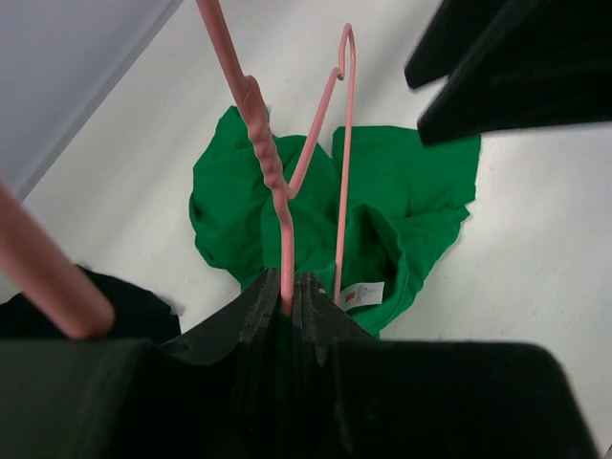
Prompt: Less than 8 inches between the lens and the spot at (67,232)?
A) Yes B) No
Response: B

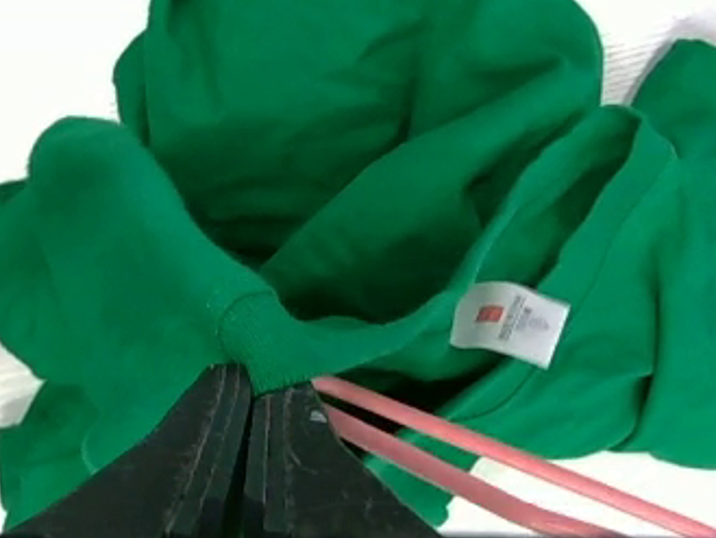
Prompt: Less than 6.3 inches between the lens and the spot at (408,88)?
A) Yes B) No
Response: B

